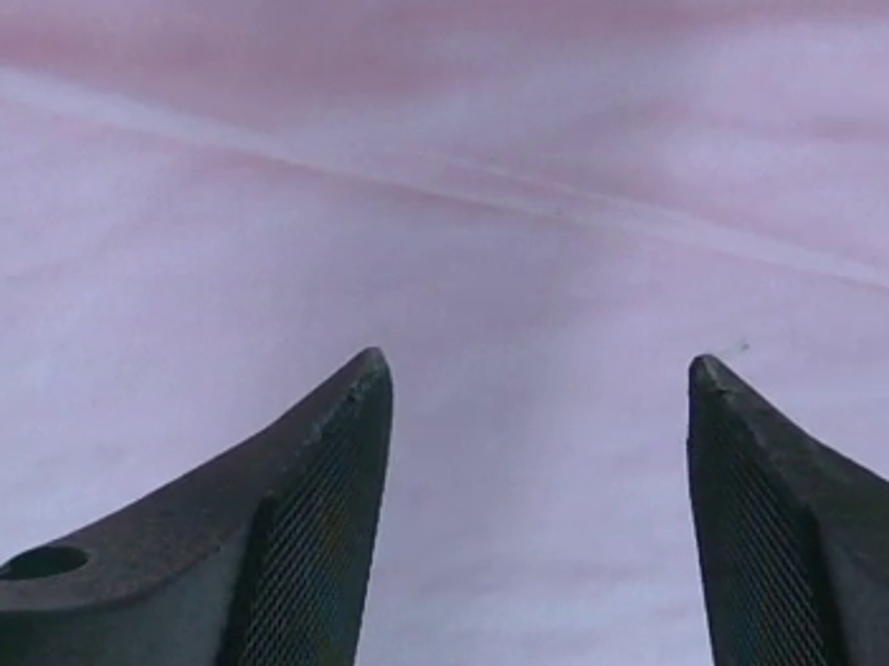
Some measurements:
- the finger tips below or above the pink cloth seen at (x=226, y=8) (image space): below
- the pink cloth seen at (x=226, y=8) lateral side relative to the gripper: left
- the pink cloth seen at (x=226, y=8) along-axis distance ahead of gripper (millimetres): 79
